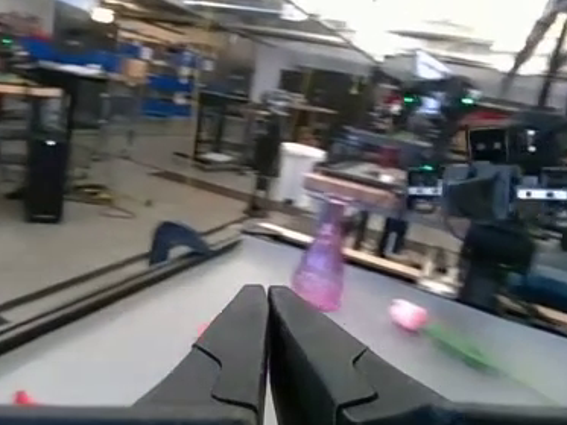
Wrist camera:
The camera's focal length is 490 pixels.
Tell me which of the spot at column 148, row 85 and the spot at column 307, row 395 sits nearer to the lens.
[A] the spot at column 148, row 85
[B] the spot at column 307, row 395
[B]

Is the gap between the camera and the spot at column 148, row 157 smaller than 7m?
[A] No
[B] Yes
[B]

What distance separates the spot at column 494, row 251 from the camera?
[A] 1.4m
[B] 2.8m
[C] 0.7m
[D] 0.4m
[C]

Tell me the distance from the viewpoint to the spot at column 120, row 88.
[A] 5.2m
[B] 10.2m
[A]

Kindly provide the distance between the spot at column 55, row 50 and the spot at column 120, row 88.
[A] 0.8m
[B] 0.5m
[A]

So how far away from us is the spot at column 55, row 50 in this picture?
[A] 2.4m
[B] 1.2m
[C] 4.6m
[C]

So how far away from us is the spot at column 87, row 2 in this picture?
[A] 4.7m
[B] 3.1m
[A]

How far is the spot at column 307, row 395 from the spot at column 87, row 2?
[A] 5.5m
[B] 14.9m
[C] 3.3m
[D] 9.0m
[A]

